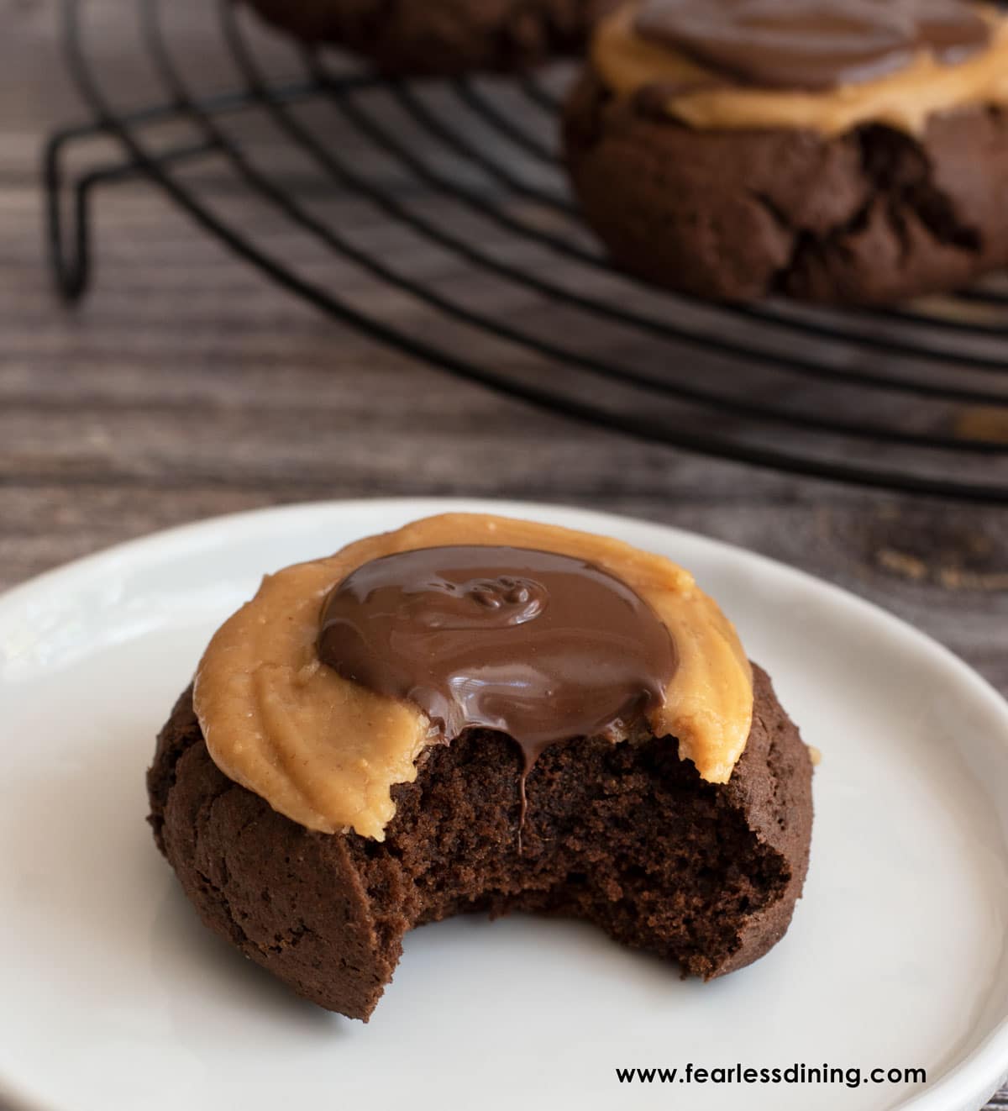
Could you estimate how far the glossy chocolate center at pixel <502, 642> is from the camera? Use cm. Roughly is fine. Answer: approximately 25 cm
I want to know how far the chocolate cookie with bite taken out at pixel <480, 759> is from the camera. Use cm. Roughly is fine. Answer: approximately 25 cm
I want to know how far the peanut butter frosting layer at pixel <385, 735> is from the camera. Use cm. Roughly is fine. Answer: approximately 24 cm
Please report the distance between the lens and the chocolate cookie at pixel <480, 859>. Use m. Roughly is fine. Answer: approximately 0.25 m
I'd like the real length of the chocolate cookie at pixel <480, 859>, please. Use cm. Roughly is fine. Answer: approximately 7 cm
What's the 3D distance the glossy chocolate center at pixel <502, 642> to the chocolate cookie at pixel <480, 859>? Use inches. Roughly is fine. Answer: approximately 1 in
